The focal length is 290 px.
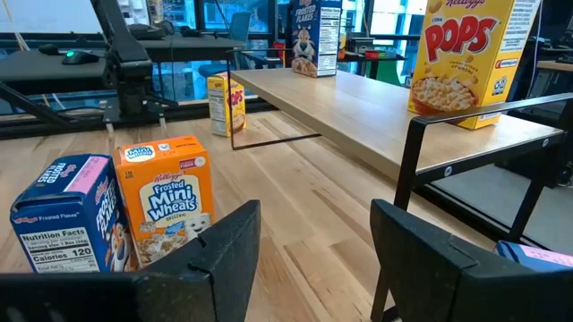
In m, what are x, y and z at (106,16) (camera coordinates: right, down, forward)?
(-0.374, -0.293, 0.576)

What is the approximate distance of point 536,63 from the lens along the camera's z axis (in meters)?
2.587

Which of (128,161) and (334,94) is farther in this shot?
(334,94)

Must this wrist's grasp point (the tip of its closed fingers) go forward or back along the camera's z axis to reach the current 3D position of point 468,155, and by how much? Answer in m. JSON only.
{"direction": "forward", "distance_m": 0.097}

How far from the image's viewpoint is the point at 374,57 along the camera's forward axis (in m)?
2.887

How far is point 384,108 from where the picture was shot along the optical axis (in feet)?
1.023

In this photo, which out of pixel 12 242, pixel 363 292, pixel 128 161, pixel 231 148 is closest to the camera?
pixel 128 161

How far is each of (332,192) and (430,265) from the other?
36.9cm

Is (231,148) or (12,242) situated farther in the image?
(231,148)

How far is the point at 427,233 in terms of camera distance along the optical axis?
2.96 inches

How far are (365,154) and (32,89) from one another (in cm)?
105.0

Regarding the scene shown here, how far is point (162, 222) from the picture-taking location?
0.872ft

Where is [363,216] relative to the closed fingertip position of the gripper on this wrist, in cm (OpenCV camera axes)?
(8.4, 5.3, 27.6)

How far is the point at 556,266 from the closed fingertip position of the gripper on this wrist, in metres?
0.131

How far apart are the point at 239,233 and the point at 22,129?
732 mm

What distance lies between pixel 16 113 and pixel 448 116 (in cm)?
89.4

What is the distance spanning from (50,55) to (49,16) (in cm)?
183.3

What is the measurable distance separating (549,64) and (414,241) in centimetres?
334.6

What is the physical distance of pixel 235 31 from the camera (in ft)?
10.610

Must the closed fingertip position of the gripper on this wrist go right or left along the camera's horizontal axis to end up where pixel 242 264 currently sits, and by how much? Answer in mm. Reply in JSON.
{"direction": "left", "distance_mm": 24}

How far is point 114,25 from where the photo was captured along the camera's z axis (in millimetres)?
583

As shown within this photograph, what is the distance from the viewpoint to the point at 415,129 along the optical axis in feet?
0.551

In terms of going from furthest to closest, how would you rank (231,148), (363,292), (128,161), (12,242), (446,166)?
(231,148)
(12,242)
(363,292)
(128,161)
(446,166)

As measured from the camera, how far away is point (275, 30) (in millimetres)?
3483

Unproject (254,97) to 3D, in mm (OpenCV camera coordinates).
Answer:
(-108, -188, 836)

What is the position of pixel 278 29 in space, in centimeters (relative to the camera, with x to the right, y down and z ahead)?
(-16.1, -161.4, 349.4)
